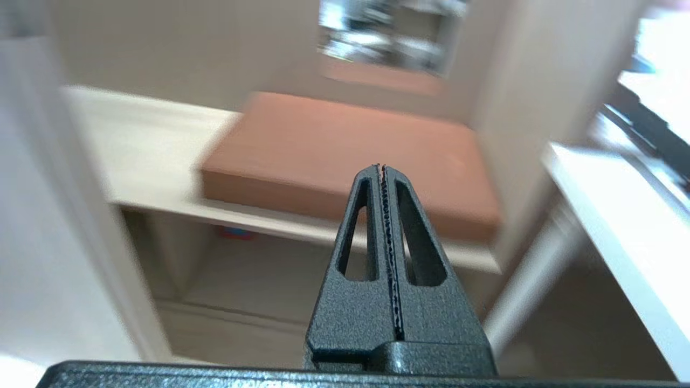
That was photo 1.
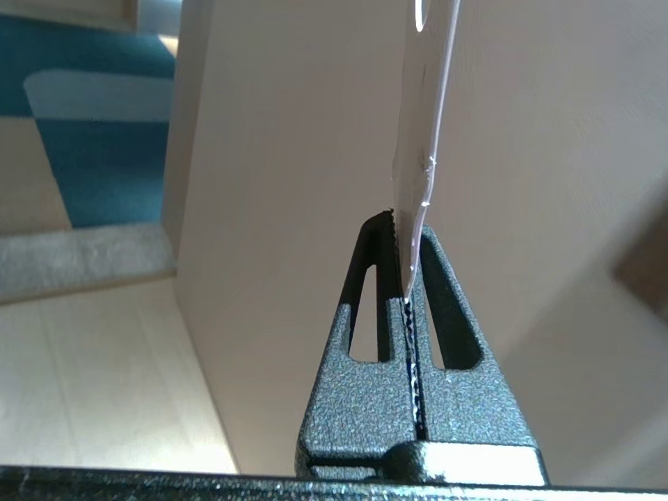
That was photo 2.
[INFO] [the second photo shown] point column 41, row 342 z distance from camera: 106.4 cm.
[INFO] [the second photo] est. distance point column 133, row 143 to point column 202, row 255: 99.3 cm.
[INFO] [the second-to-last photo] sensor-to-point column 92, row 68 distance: 110.8 cm.
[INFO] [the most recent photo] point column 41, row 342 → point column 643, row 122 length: 120.7 cm.
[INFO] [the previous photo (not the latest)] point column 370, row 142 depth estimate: 93.2 cm.
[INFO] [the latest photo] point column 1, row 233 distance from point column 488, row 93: 138.0 cm.
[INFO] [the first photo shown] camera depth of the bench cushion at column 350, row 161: 85.1 cm.
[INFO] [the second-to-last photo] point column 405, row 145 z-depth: 94.2 cm.
